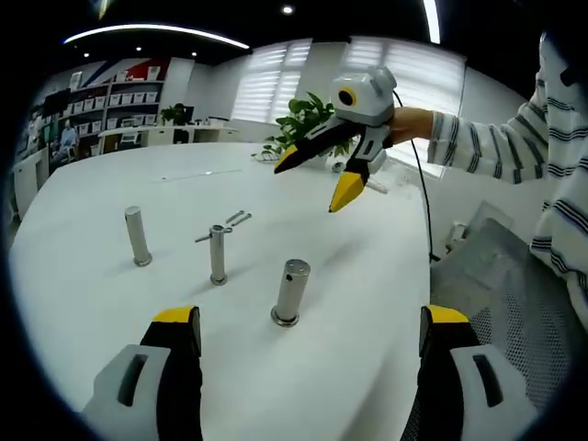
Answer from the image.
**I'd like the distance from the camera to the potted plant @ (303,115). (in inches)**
about 32.7 in

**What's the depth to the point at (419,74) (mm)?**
about 1630 mm

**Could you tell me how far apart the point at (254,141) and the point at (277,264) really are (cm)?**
about 362.1 cm

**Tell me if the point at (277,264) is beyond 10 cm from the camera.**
yes

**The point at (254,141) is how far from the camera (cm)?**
about 334.6 cm

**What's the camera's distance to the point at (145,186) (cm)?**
about 32.2 cm

